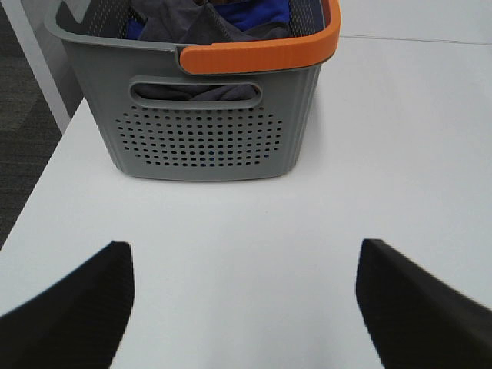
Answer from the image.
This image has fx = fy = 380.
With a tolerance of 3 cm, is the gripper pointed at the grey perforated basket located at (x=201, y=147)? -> no
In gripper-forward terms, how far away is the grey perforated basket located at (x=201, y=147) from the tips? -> 28.9 cm
